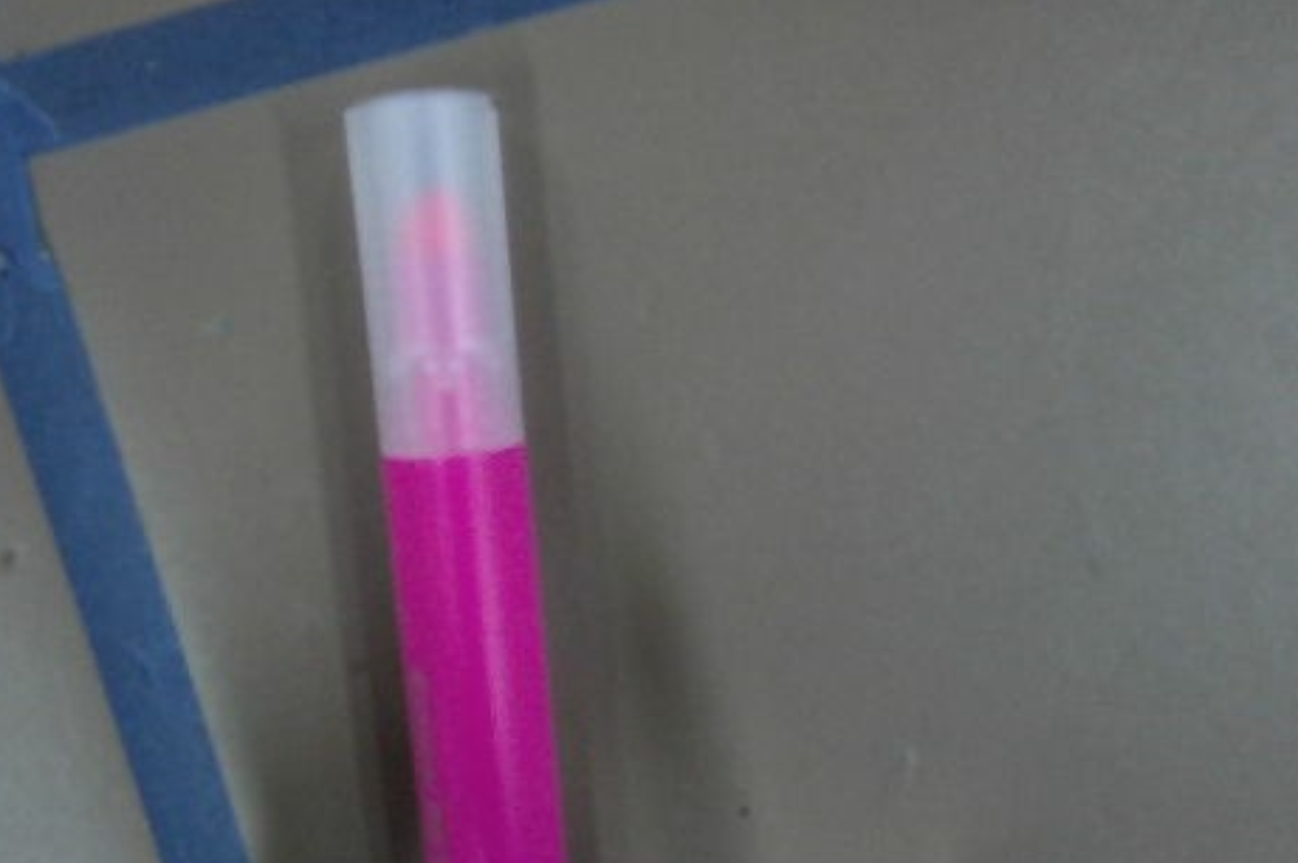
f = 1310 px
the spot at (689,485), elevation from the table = 0 centimetres
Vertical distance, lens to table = 15 centimetres
